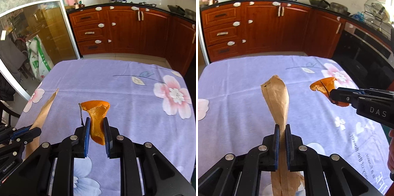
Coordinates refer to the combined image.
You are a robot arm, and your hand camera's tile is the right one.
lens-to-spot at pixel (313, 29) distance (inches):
42.2
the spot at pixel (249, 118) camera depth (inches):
8.0
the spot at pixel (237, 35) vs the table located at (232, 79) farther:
spot at pixel (237, 35)
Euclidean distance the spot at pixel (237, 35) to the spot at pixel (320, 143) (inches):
46.6
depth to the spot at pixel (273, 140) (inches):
3.2
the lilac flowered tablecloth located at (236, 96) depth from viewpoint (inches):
9.0
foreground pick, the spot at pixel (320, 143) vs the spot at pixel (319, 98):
spot at pixel (320, 143)
